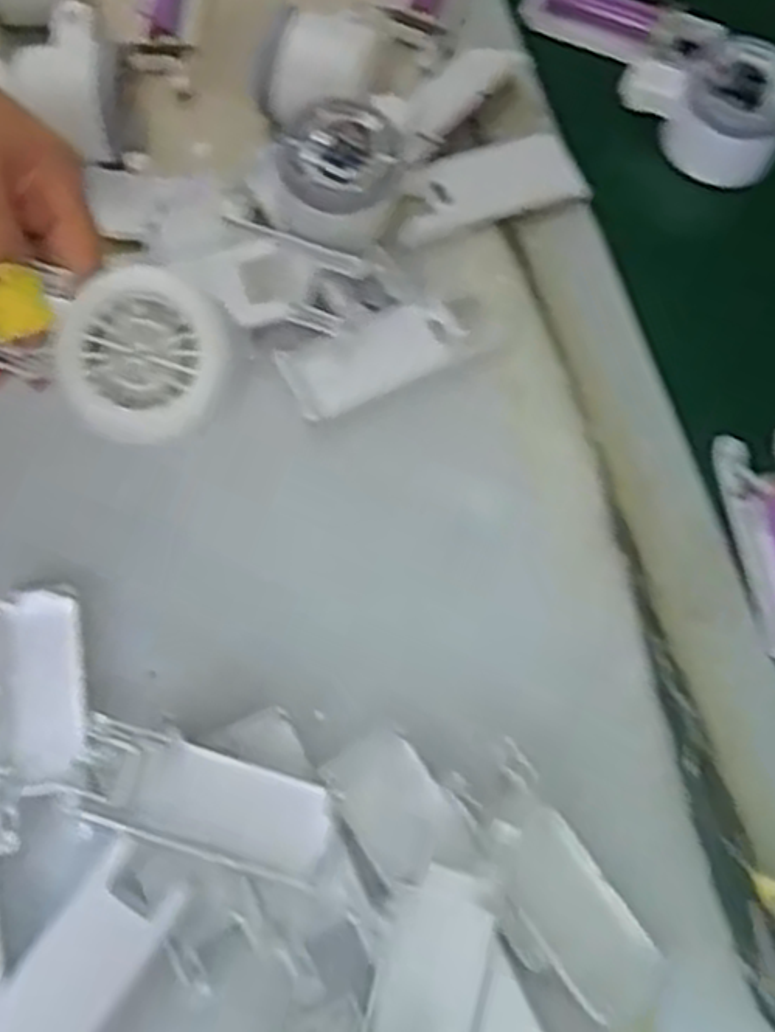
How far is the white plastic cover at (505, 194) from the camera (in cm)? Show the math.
Opposite edges: (395, 234), (586, 181)
Real size ~ 10.2 cm
Size in the image = sqrt((586 - 395)**2 + (234 - 181)**2) = 198 px
Focal length ~ 1130 px
Distance = focal length * real size / size in the image = 1130 * 10.2 / 198 = 58.2 cm
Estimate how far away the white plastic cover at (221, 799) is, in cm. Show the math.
Opposite edges: (74, 763), (332, 848)
Real size ~ 10.9 cm
Size in the image = sqrt((332 - 74)**2 + (848 - 763)**2) = 272 px
Distance = focal length * real size / size in the image = 1130 * 10.9 / 272 = 45.3 cm
